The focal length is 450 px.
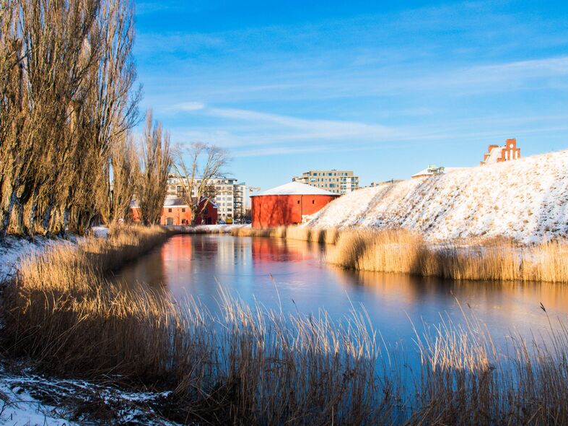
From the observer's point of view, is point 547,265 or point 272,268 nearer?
point 547,265

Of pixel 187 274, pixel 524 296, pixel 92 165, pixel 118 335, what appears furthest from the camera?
pixel 92 165

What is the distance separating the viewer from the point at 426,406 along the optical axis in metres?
3.24

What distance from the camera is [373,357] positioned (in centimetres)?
481

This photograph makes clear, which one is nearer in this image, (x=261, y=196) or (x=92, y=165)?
(x=92, y=165)

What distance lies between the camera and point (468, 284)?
1069cm

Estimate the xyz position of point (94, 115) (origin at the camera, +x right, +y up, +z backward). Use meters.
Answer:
(-6.61, 3.40, -15.53)

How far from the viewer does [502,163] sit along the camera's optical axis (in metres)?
23.7

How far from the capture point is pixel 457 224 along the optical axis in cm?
2066

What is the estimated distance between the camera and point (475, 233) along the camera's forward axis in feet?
62.3

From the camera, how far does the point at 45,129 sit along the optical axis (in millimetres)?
10471

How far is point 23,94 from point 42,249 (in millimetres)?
3763

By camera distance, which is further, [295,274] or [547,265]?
[295,274]

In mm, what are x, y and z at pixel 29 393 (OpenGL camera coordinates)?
(-1620, -1150, -2822)

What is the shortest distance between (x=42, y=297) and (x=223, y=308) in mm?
2854

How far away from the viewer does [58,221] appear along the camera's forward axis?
50.0 ft

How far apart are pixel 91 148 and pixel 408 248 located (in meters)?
10.5

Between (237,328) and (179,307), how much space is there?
1692 millimetres

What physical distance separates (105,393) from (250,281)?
855cm

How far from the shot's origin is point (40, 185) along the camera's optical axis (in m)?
11.4

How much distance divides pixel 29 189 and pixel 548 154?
21.8 metres

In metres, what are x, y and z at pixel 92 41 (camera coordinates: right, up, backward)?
(-6.33, 5.64, -14.69)

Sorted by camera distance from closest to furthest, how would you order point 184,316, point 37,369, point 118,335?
point 37,369
point 118,335
point 184,316
